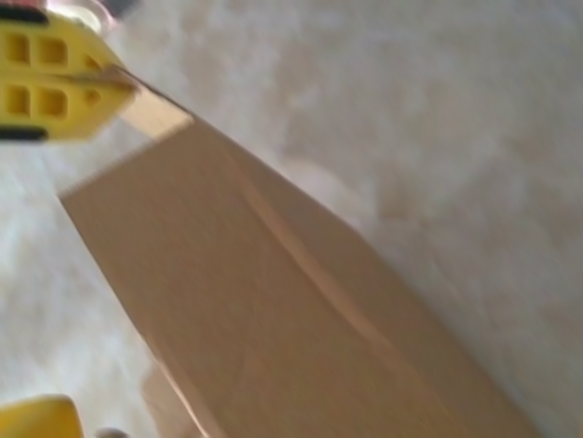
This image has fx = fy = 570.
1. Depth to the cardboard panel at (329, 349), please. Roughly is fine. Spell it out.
Fourteen centimetres
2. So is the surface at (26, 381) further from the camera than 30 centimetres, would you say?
Yes
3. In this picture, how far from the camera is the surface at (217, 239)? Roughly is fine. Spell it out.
Sixteen centimetres
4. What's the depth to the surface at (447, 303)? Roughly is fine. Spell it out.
Twenty-nine centimetres
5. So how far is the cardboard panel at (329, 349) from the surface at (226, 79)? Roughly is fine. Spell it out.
Thirty-three centimetres
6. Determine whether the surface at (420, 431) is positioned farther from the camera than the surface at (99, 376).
No
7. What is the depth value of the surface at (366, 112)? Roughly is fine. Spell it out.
Thirty-four centimetres
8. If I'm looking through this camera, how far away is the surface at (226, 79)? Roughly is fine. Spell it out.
Forty-three centimetres
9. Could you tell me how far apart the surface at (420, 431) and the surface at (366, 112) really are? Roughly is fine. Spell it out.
Twenty-five centimetres
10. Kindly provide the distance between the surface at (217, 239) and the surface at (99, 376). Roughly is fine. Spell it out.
Thirty-three centimetres
